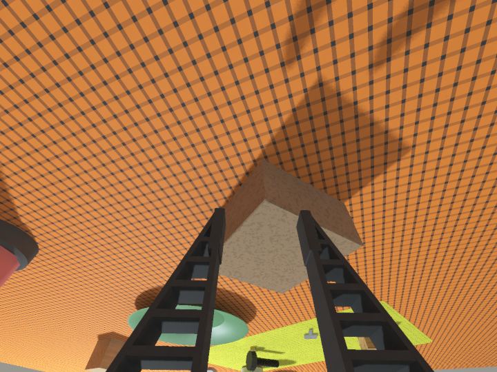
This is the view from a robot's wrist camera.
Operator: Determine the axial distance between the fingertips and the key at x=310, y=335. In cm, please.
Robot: Something like 6.5 cm.
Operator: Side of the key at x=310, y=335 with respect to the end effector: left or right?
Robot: Right.
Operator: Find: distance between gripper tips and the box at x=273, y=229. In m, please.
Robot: Looks like 0.029 m.
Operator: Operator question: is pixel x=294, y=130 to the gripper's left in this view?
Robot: no
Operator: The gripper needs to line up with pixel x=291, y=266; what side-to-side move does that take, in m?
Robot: 0.029 m to the right to line up with pixel x=291, y=266.
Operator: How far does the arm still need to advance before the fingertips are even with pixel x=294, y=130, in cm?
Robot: Estimated 5.8 cm.
